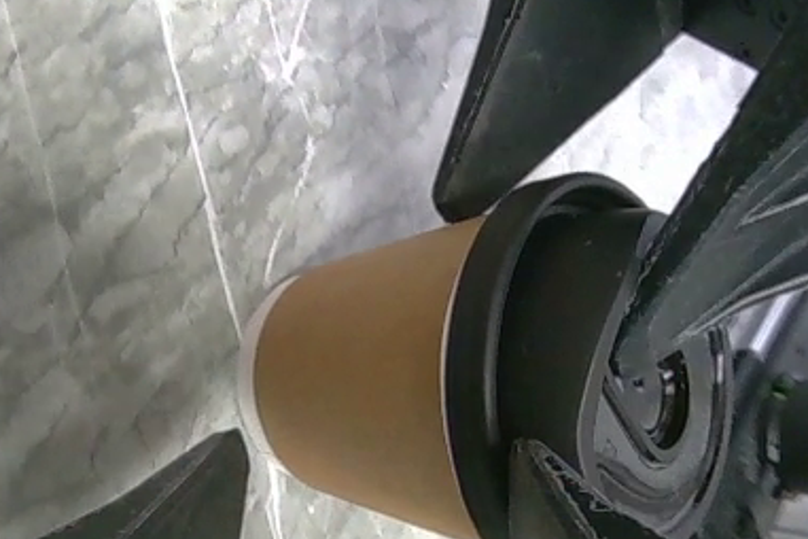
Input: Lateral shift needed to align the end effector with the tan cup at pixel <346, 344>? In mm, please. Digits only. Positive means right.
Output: -8
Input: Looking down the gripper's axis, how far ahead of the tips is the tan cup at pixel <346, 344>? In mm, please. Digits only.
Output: 37
